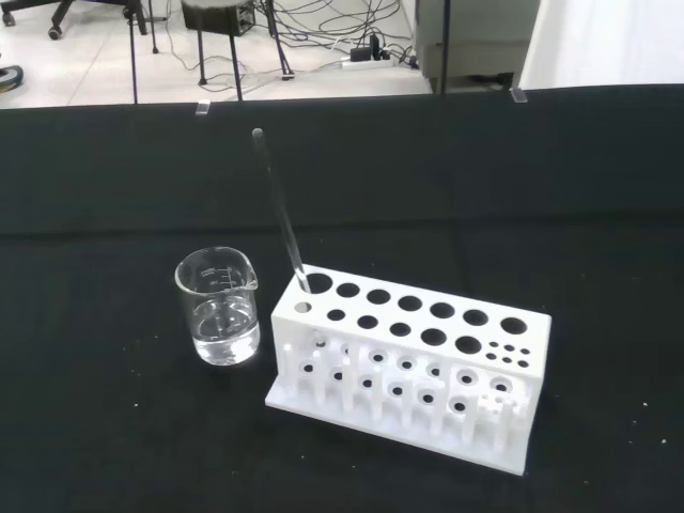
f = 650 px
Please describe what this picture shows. The picture shows a glass beaker and a white rack holding a slender glass rod or tube on a black-covered surface, with chair legs and tangled cables on the floor behind.
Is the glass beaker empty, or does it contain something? Partly filled with clear liquid
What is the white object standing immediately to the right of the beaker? It is a white test tube rack.
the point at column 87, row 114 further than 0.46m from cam Yep
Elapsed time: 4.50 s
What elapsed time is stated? The stated elapsed time is 4.50 s.
